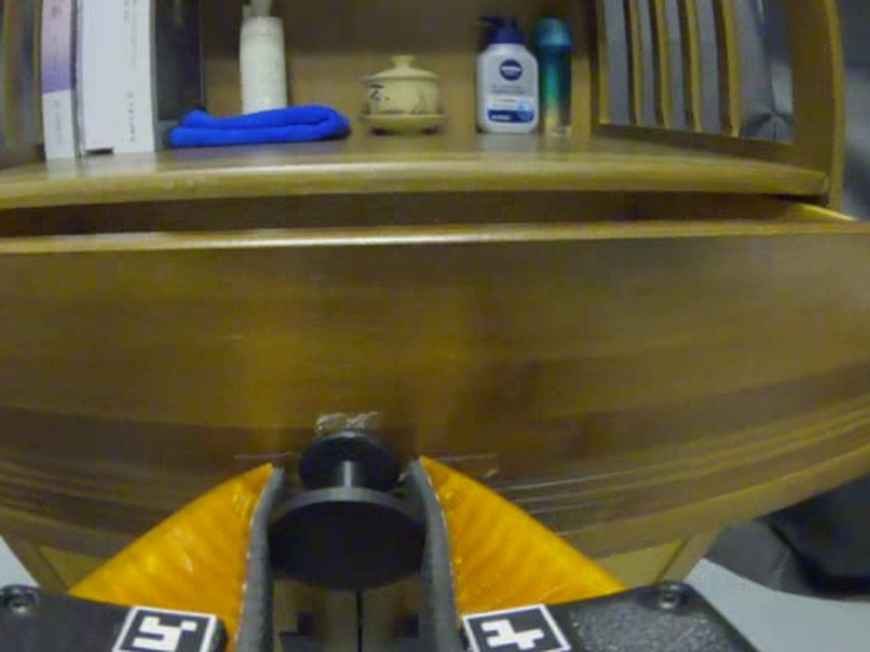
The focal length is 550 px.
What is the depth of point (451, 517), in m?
0.107
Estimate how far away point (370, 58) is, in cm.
52.7
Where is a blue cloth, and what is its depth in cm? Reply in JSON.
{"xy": [313, 122], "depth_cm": 41.1}
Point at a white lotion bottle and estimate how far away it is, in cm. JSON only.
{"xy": [261, 29], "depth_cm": 47.8}
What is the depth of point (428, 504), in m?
0.108
